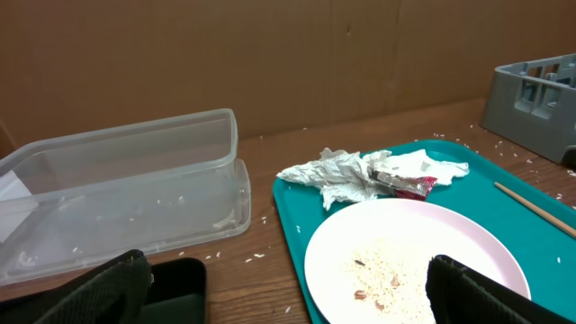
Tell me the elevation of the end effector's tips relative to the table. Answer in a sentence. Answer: The drop is 17.2 cm.
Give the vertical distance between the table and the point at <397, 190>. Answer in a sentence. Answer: Its height is 2.7 cm.
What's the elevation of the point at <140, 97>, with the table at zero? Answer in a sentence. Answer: It's 11.6 cm up.
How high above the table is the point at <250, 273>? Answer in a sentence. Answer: It's 0.0 cm up.
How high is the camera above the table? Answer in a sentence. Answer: It's 24.8 cm up.
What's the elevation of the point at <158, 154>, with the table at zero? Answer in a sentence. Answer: It's 5.7 cm up.
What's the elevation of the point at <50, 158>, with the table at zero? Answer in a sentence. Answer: Its height is 8.0 cm.
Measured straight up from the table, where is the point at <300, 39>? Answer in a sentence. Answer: It's 17.6 cm up.
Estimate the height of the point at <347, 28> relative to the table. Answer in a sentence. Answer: Its height is 18.4 cm.
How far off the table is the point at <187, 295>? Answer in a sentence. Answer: Its height is 0.0 cm.
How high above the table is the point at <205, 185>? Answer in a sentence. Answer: It's 7.7 cm up.
